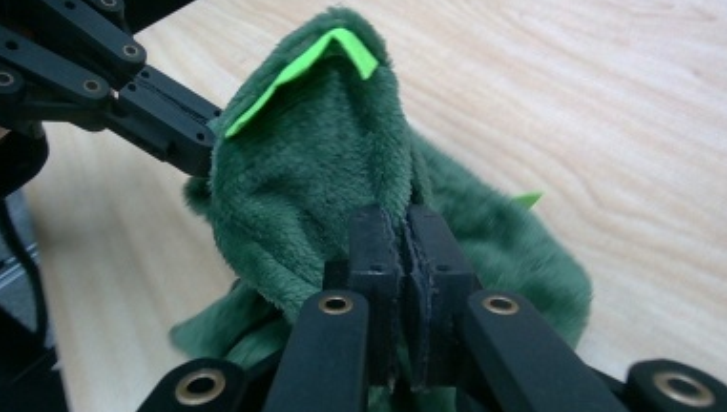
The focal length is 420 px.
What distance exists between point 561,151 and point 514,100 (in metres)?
0.049

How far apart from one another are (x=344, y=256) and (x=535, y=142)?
0.151 m

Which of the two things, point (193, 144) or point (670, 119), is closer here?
point (193, 144)

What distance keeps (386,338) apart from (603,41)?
0.888 feet

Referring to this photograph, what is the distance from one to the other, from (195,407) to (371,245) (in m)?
0.047

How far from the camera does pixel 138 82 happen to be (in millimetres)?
151

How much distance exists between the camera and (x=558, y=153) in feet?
0.719

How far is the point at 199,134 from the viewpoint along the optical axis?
14.9 centimetres

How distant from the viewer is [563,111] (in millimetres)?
237

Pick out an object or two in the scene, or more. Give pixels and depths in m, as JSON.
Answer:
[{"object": "tag", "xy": [302, 69], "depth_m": 0.114}, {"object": "cloth", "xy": [315, 191], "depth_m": 0.127}]

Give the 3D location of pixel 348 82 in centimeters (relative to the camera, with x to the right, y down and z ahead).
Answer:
(-0.5, -3.6, 12.2)

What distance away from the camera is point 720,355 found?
0.488 feet

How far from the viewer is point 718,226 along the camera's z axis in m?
0.177

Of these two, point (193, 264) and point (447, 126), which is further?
point (447, 126)

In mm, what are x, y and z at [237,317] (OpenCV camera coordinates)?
(-52, 46, 170)

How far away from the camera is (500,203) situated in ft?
0.551

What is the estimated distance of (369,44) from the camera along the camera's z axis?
0.369ft

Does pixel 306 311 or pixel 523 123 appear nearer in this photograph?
pixel 306 311
